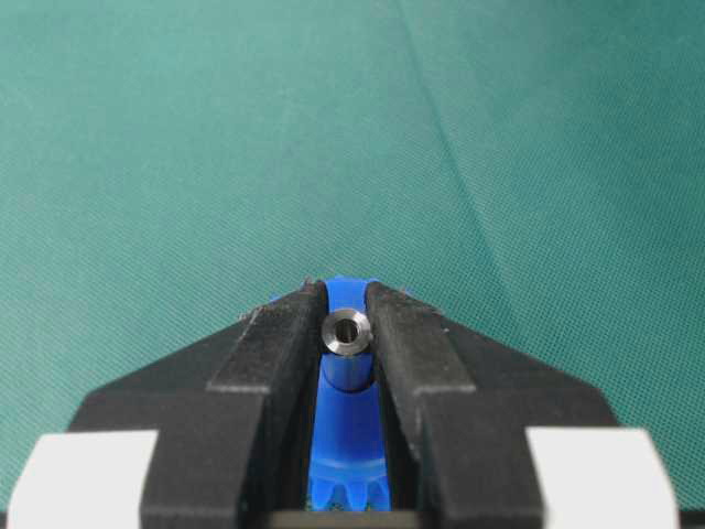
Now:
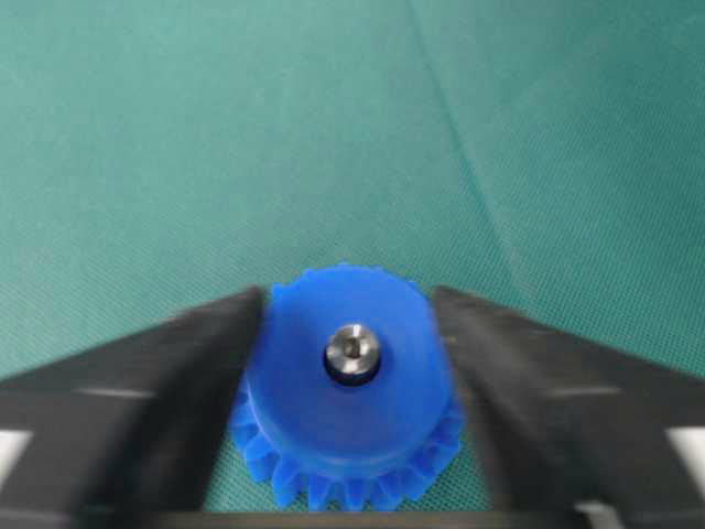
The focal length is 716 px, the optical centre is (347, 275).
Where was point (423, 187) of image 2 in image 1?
[419, 205]
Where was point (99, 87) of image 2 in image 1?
[106, 107]
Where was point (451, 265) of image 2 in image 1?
[445, 280]
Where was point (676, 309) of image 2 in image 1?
[663, 322]
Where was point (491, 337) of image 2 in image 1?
on the gripper
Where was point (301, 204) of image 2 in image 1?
[301, 221]
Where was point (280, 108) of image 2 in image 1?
[280, 128]
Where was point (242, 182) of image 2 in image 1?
[244, 200]
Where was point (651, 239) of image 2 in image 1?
[639, 255]
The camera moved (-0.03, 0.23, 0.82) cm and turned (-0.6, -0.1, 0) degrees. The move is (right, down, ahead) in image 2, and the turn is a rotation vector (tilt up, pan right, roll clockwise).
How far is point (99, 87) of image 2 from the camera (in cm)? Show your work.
In image 1: (106, 107)
Lens distortion: small
Without the rotation = (106, 107) rotated by (0.6, 0.1, 0) degrees = (107, 99)
Shift in y = 99 − 87 = 12 px
Pixels from centre = 99 − 275 = -176 px
Depth = (focal length × move down − pixels from centre × move ahead) / shift = (716 × 0.23 − (-176) × 0.82) / 12 = (164.68 − (-144.32)) / 12 = 309 / 12 = 25.8 cm
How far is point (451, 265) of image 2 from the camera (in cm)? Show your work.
In image 1: (445, 280)
Lens distortion: small
Without the rotation = (445, 280) rotated by (0.6, 0.1, 0) degrees = (446, 273)
Shift in y = 273 − 265 = 8 px, too small to triangulate
Depth by eye ≈ 23.3 cm
